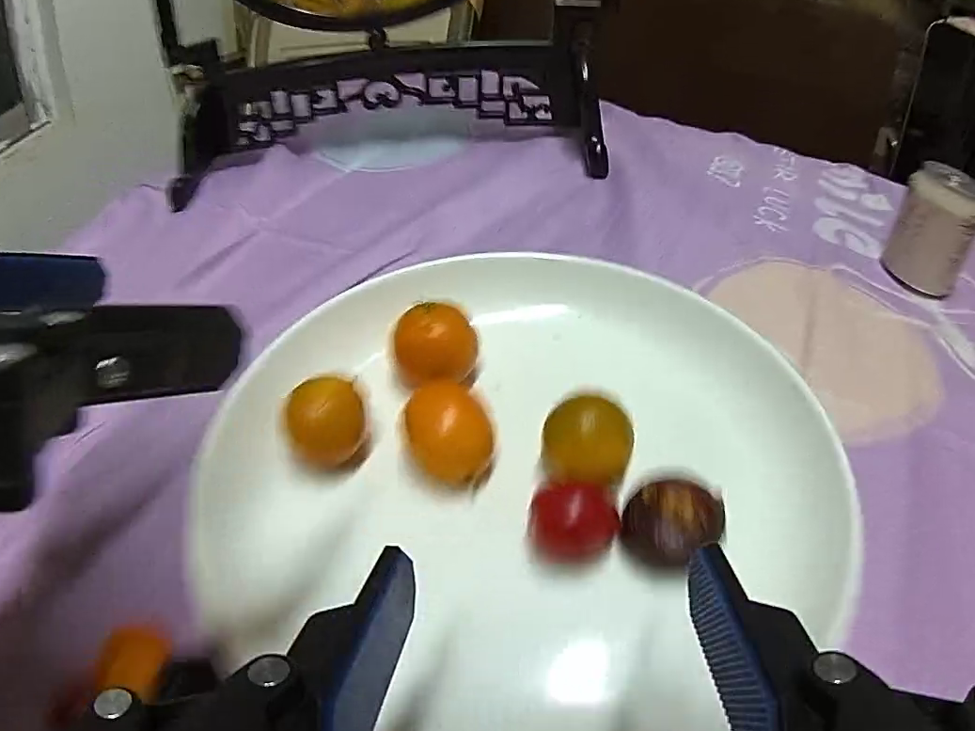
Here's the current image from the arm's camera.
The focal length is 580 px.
Question: Camera directions only: what left/right, up/down and forward/back move takes the white oval plate near <550, 698> to the red tomato near <575, 519>?
Answer: 0.9 centimeters to the right, 5.8 centimeters up, 2.0 centimeters forward

Question: Is the width of the red tomato near <575, 519> smaller than 1.8 centimeters?
Answer: no

